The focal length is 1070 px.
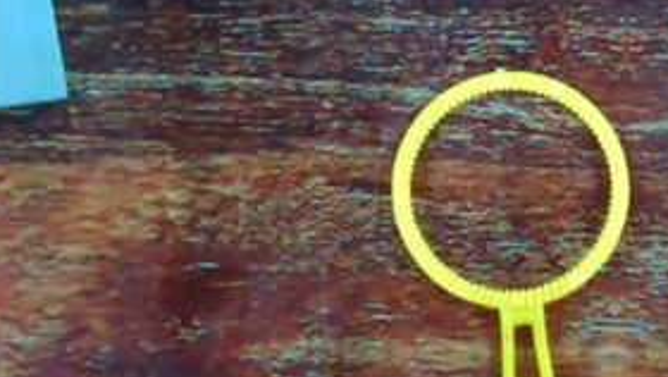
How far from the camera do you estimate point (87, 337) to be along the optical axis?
289mm

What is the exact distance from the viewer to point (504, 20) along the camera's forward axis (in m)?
0.266

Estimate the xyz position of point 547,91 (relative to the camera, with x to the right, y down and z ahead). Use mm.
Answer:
(53, -24, 267)

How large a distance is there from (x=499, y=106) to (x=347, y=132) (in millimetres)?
39

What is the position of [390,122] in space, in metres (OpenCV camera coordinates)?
(0.014, -0.017, 0.273)

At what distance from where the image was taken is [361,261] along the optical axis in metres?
0.279

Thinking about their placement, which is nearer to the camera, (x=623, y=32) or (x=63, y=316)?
(x=623, y=32)

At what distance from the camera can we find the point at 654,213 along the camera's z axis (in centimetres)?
26.7

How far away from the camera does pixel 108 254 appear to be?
28.6 cm

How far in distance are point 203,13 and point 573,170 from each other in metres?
0.101

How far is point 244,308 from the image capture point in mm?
284

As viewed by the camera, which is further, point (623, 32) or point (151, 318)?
point (151, 318)

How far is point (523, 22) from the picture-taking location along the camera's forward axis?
0.266m

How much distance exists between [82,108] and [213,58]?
35mm

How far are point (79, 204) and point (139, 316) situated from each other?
32mm

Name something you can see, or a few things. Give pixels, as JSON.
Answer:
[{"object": "yellow bubble ring", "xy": [511, 196]}]

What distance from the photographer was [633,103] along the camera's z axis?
0.265 m
